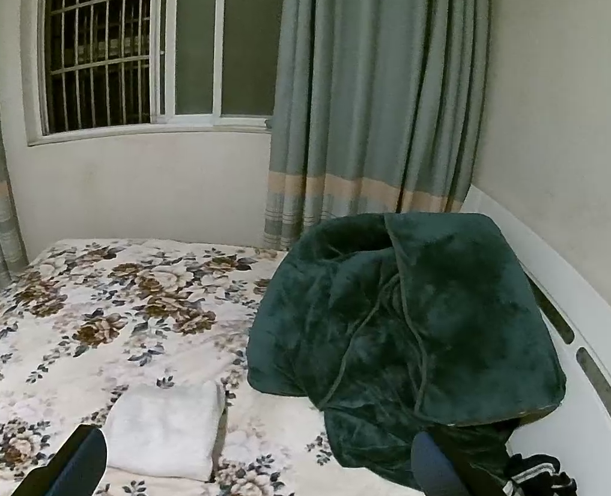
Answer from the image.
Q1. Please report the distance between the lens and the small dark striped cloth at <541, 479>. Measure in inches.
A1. 18.1 inches

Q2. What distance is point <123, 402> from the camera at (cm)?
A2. 61.7 centimeters

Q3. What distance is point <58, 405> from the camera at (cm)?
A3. 57.0 centimeters

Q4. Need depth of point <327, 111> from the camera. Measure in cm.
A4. 118.1 centimeters

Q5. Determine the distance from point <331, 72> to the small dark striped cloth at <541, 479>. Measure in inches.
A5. 48.0 inches

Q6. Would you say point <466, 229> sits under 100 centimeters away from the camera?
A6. yes

